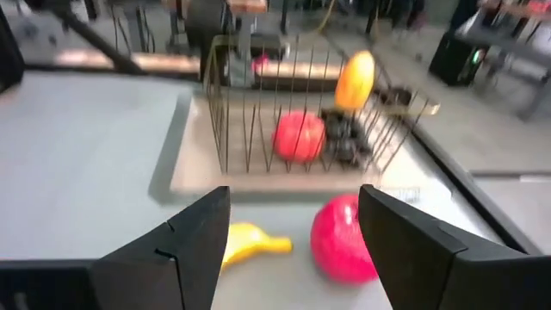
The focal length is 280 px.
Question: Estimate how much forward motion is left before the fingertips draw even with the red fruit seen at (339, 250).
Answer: It's 4.1 in.

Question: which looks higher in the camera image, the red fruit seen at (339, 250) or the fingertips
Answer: The fingertips are higher in the camera image.

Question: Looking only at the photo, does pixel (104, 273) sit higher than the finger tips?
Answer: No.

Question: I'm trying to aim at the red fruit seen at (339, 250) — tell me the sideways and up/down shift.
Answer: Translate 1.9 in right and 4.4 in down.

